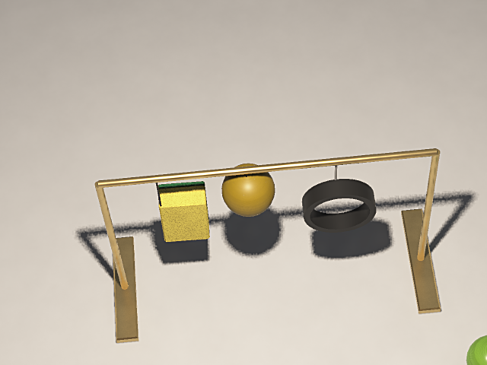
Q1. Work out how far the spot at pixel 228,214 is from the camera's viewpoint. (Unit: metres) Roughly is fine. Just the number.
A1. 1.9

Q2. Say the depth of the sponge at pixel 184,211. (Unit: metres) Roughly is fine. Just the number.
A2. 1.7

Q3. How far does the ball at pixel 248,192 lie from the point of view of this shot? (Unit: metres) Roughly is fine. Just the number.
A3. 1.6

